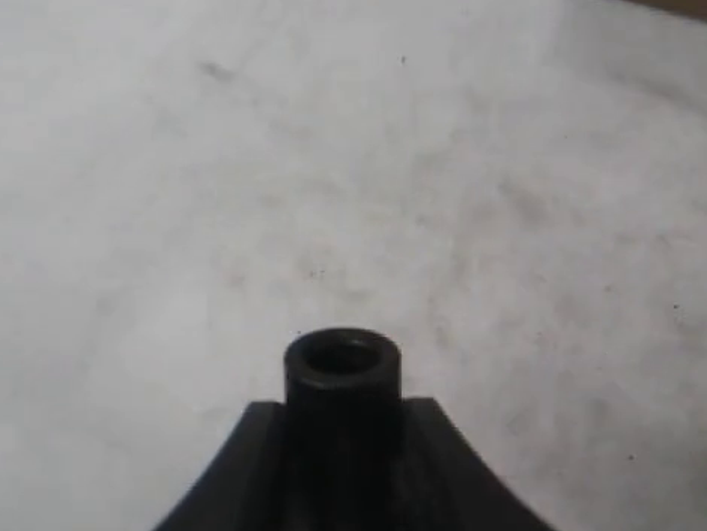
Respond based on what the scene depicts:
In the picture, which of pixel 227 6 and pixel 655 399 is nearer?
pixel 655 399

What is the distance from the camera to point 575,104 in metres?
0.24

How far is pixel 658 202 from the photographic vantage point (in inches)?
9.02

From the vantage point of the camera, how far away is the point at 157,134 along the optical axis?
27.9cm

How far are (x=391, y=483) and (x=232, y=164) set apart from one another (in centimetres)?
17.8

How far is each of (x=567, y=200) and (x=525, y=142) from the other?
0.079 ft

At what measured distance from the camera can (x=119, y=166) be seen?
0.28 metres

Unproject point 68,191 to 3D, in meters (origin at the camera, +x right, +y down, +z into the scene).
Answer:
(-0.111, -0.029, 0.285)

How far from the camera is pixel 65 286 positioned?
0.911 ft

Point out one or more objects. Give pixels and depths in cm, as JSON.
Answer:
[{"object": "white bench", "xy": [127, 176], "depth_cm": 27.9}, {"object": "short black cylindrical sleeve", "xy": [342, 456], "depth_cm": 10.7}]

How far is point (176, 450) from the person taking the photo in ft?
0.84

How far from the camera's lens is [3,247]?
0.29 meters

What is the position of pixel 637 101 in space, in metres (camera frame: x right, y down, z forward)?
(0.090, -0.052, 0.236)

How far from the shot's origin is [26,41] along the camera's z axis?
11.91 inches

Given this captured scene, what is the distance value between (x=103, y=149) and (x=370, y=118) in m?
0.11

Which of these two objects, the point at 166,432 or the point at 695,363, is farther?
the point at 166,432

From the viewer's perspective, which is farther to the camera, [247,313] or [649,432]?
[247,313]

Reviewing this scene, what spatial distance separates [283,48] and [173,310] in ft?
0.34
